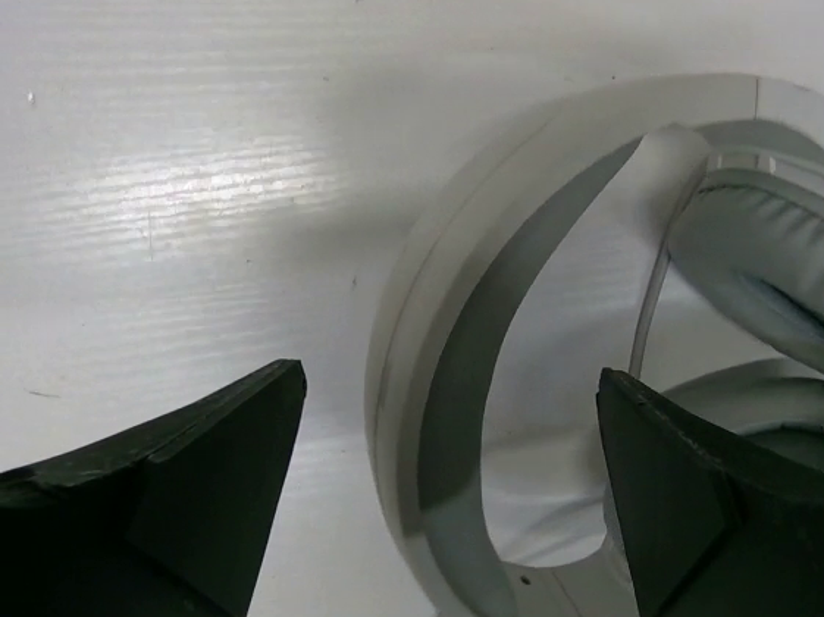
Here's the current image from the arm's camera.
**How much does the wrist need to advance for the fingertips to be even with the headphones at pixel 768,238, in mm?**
around 36 mm

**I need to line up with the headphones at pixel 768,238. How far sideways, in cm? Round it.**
9 cm right

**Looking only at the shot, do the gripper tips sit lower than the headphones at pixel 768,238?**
yes

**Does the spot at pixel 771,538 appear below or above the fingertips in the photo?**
below

